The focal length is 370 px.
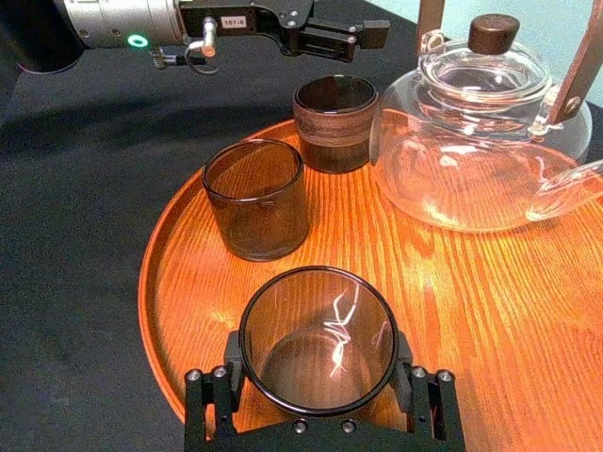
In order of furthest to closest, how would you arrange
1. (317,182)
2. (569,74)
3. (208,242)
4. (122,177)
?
(122,177), (317,182), (208,242), (569,74)

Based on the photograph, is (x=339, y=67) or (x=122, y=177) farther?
(x=339, y=67)

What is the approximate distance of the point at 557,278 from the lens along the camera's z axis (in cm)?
23.0

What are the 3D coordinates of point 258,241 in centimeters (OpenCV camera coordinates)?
(-3.0, 0.7, 24.9)

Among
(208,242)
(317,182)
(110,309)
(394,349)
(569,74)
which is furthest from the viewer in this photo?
(317,182)

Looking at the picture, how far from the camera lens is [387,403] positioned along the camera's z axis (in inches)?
7.10

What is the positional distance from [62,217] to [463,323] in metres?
0.33

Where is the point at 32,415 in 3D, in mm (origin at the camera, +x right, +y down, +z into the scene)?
(-150, 102, 204)

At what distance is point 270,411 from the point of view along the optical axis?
7.13 inches

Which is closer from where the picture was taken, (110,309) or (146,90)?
(110,309)

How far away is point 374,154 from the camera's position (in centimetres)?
27.8

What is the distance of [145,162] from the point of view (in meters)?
0.37

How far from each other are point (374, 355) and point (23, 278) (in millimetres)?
265

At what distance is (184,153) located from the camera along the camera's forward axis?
0.37 m

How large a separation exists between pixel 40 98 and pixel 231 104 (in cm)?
28.7

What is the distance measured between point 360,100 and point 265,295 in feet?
0.73

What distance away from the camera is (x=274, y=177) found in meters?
0.28

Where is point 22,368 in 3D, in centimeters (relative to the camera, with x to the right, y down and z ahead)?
(-17.2, 8.4, 22.4)

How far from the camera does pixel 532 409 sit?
7.11 inches

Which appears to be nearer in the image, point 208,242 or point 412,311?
point 412,311

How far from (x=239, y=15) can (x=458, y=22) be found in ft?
1.22

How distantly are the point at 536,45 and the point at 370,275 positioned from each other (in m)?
0.37

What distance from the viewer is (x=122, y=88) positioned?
49.9 centimetres
